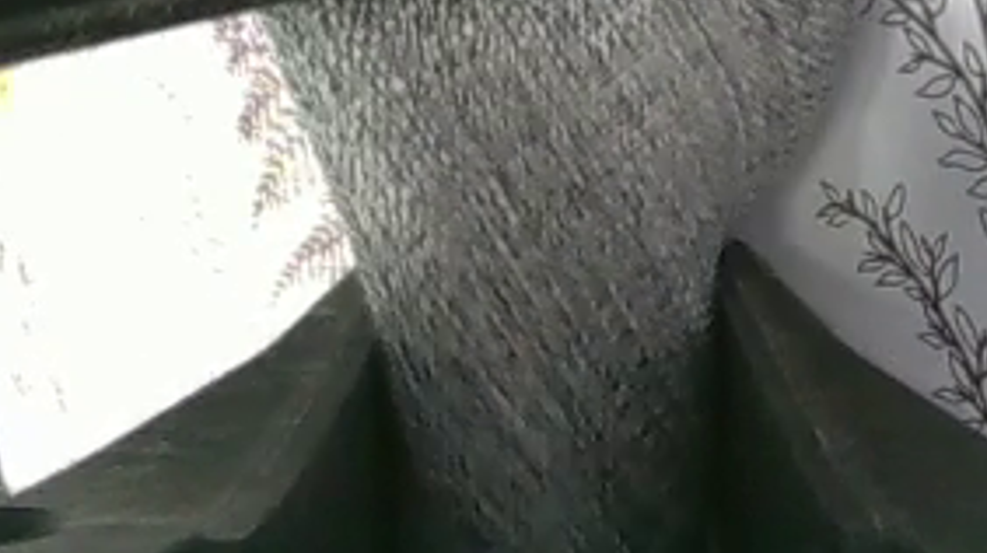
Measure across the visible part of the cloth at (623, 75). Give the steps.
Real size ≈ 5.2 cm
Opposite edges: (292, 75), (831, 75)
Size in the image = 831 − 292 = 539 px
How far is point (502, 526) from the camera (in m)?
0.120
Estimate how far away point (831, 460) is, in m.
0.087
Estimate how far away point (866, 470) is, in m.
0.084
